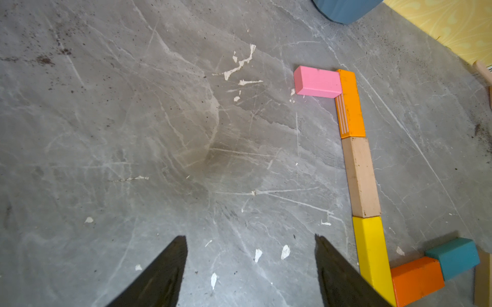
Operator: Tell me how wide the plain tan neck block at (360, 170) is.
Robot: 3.3 cm
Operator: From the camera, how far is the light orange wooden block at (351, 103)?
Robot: 22.2 cm
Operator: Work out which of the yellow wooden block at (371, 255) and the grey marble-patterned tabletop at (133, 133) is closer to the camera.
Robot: The grey marble-patterned tabletop
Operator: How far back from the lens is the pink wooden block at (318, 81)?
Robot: 21.0 cm
